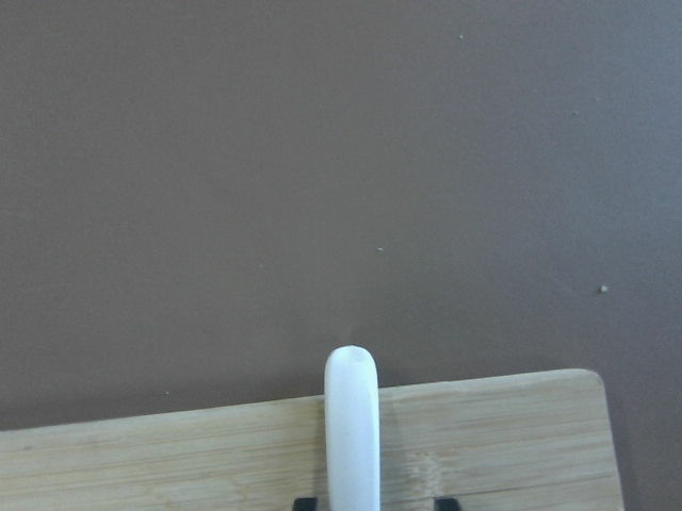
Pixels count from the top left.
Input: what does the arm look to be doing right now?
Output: It seems to be holding or lining up on a white rod-like object over a board.
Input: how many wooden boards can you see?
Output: There is one wooden board in view.
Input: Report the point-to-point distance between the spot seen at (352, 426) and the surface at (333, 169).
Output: about 94 mm
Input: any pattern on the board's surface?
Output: light wood grain
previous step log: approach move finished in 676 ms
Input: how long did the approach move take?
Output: The approach move took 676 ms.
